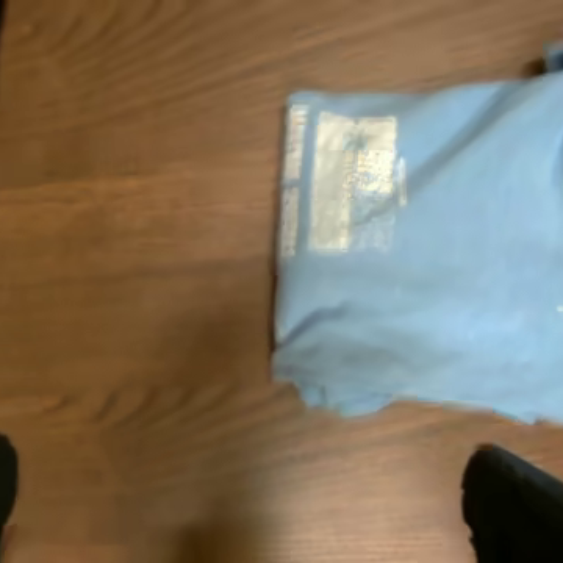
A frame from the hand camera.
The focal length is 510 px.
[INFO] the T-shirt seen at column 462, row 268 distance to camera: 325 millimeters.
[INFO] hand lateral shift for the T-shirt seen at column 462, row 268: 139 millimeters to the right.
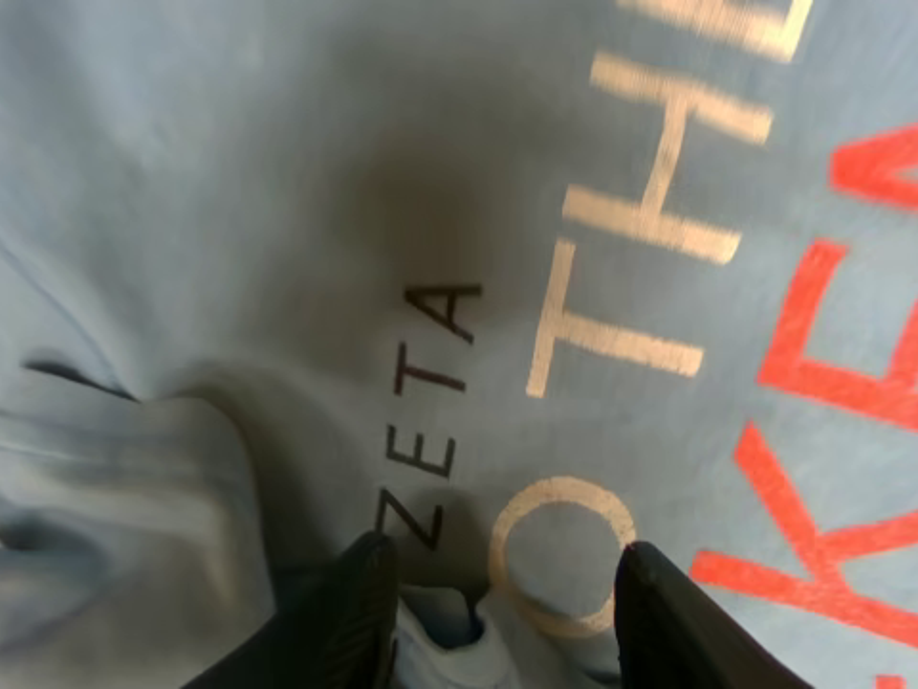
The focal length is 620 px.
[INFO] the T-shirt seen at column 280, row 230 distance to camera: 117 millimeters.
[INFO] hand lateral shift for the T-shirt seen at column 280, row 230: 43 millimeters to the left.
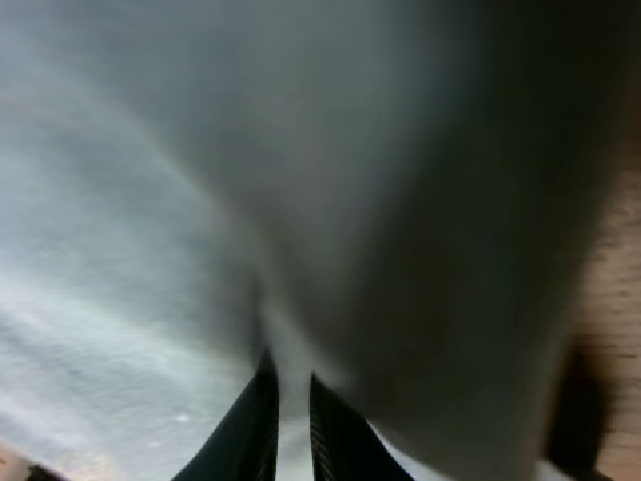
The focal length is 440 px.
[INFO] the blue cloth seen at column 136, row 201 distance to camera: 91 millimeters.
[INFO] hand lateral shift for the blue cloth seen at column 136, row 201: 33 millimeters to the left.
